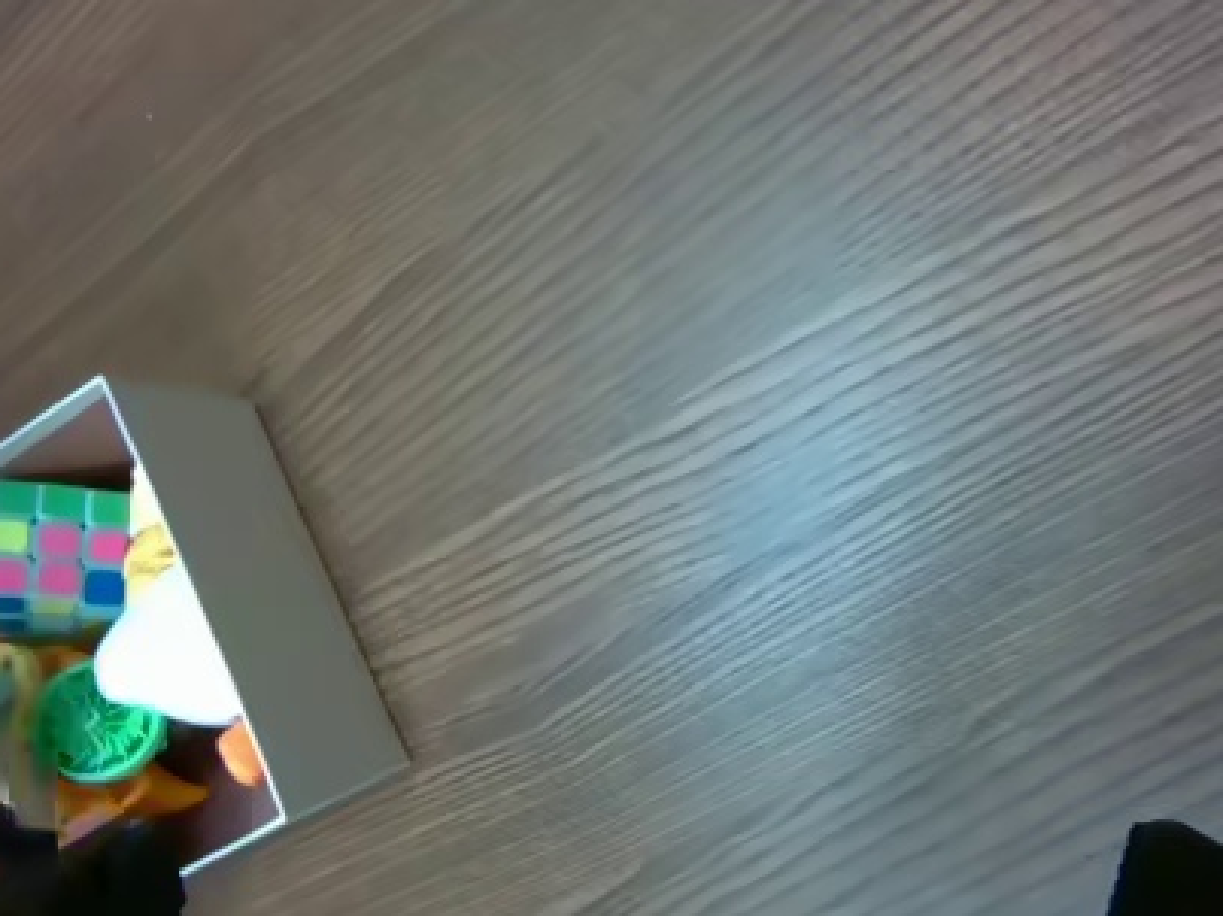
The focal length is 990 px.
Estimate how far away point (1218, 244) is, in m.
0.351
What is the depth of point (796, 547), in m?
0.396
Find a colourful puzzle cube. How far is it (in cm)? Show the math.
Pixel: (50, 523)
Opposite edges: (54, 486), (54, 635)
Apparent span = 635 - 486 = 149 px
True span ≈ 6.6 cm
Depth = focal length · true span / apparent span = 990 · 6.6 / 149 = 43.9 cm
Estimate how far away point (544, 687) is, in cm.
42.8
